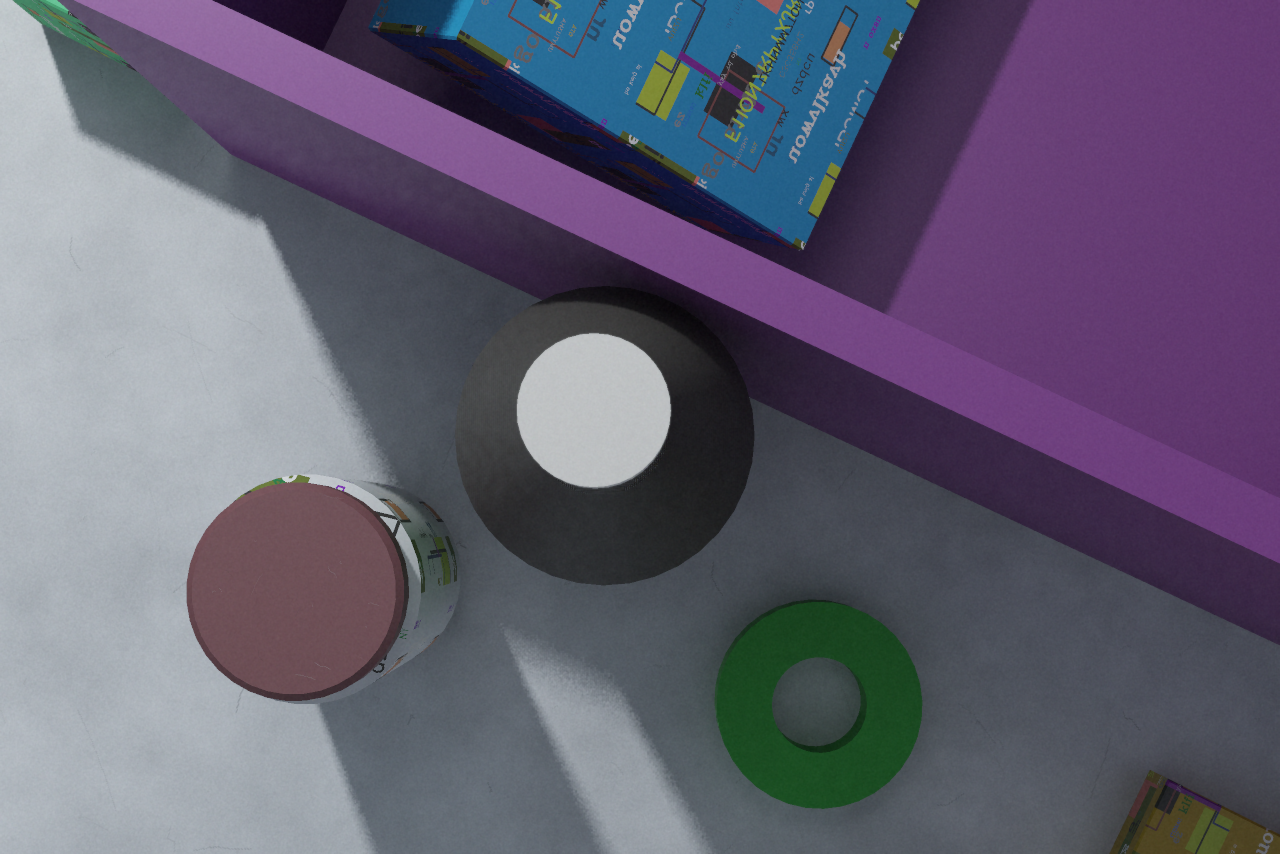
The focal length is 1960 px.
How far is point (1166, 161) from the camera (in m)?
0.683
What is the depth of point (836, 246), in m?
0.682
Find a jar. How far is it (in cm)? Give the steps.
Pixel: (320, 586)
Endpoints: (262, 484), (378, 678)
Span in pixels = √((378 − 262)² + (678 − 484)²) = 226 px
Real span ≈ 6.4 cm
Distance = focal length × real span ÷ span in pixels = 1960 × 6.4 ÷ 226 = 55.5 cm
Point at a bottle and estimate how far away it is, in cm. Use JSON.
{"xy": [604, 435], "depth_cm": 38.0}
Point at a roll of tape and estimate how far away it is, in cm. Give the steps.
Pixel: (843, 758)
Endpoints: (771, 609), (865, 797)
Span in pixels = √((865 − 771)² + (797 − 609)²) = 210 px
Real span ≈ 7.0 cm
Distance = focal length × real span ÷ span in pixels = 1960 × 7.0 ÷ 210 = 65.3 cm
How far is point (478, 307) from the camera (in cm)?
68.4
